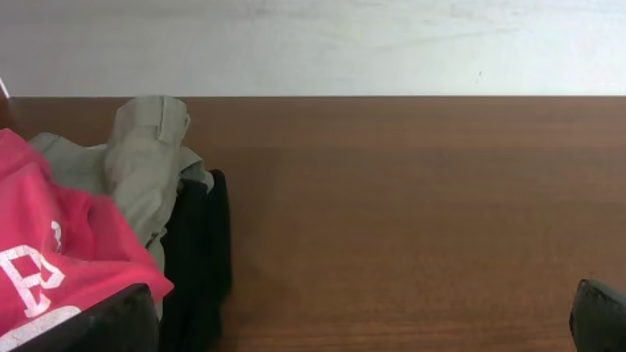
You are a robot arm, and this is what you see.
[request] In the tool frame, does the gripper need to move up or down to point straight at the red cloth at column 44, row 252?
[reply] down
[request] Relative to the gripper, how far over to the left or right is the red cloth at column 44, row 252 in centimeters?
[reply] left by 16.6cm
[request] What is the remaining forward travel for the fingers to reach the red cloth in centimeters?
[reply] 10.3cm
